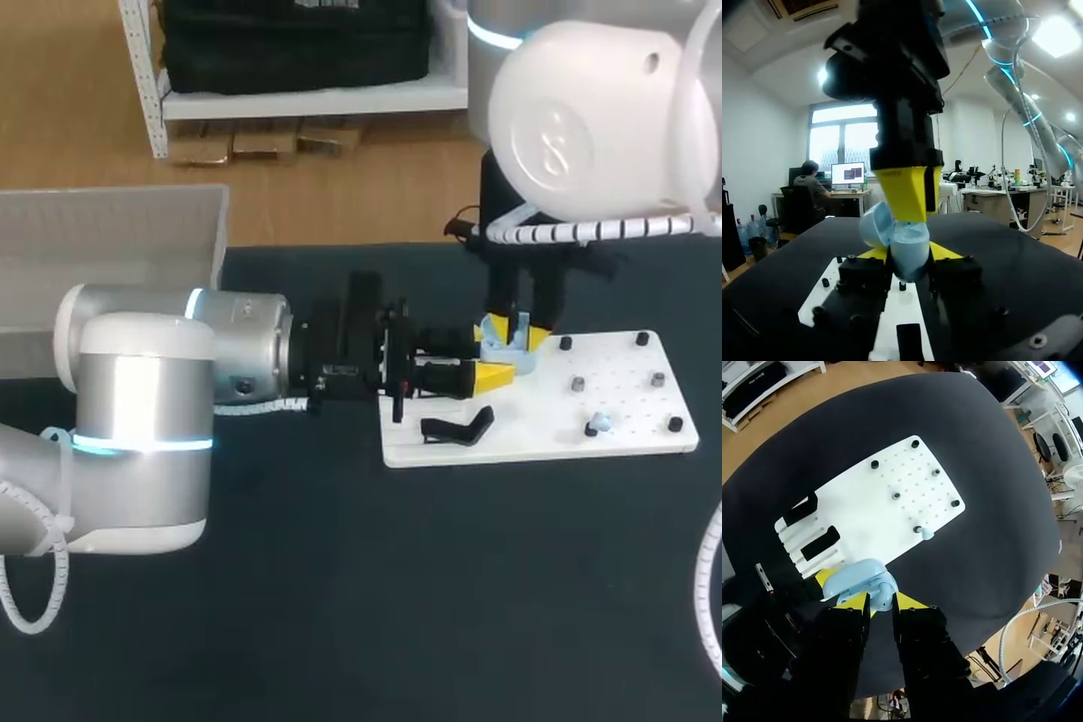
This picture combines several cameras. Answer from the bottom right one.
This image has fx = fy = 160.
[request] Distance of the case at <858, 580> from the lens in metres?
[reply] 0.101 m
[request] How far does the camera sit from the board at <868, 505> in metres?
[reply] 0.232 m
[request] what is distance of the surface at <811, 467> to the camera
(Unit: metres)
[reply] 0.214 m
